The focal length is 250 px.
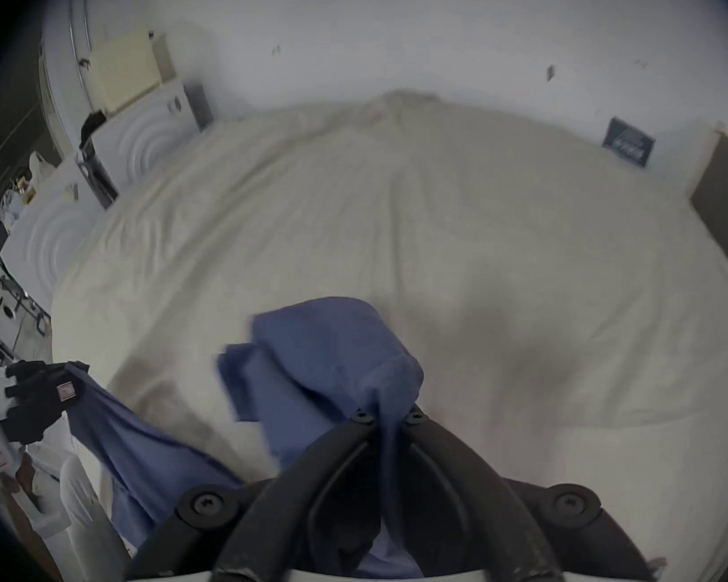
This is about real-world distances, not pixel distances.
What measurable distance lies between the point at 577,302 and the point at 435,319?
15.7cm

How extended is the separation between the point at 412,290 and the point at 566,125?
77.7cm

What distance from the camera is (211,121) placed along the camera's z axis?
3.629 ft

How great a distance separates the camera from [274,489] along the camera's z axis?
5.1 centimetres

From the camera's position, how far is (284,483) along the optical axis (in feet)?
0.177

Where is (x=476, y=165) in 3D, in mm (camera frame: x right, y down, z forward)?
(182, -209, 356)

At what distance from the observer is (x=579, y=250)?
232 mm

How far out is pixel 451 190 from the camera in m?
0.322

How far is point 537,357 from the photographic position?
18.1 centimetres

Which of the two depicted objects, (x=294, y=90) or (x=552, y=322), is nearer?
(x=552, y=322)

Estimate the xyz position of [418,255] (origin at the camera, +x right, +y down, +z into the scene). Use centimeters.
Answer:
(5.8, -3.8, 26.5)

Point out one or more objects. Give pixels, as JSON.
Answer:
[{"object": "cloth", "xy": [329, 355]}]

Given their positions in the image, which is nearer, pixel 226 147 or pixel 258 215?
pixel 258 215

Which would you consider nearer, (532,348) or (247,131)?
(532,348)

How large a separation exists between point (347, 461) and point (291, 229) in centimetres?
30.6

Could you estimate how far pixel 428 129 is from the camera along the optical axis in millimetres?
459

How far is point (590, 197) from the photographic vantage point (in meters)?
0.287

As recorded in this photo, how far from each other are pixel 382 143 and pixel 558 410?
492mm
